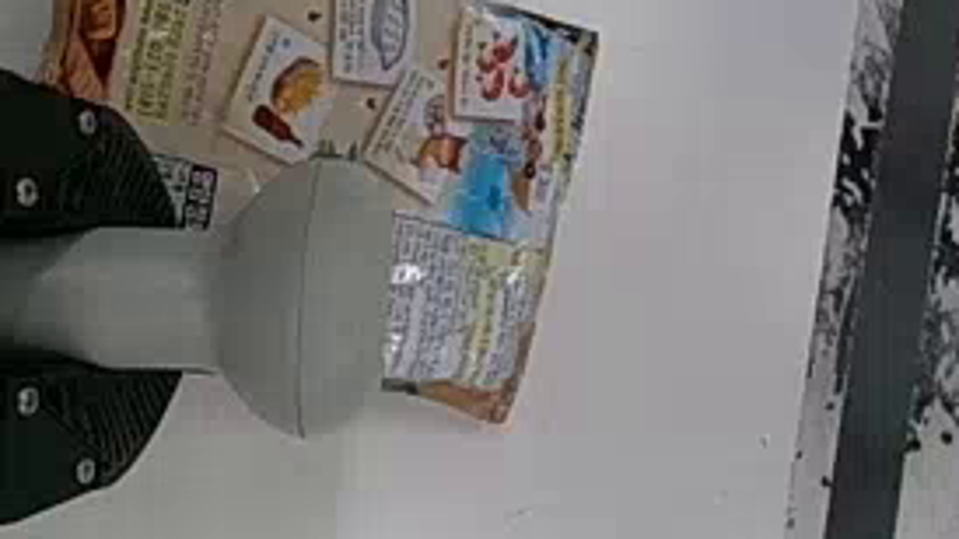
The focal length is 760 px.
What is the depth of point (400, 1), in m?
0.259
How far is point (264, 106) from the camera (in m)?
0.241
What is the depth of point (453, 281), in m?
0.289
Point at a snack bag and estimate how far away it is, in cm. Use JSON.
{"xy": [274, 43], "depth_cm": 23.9}
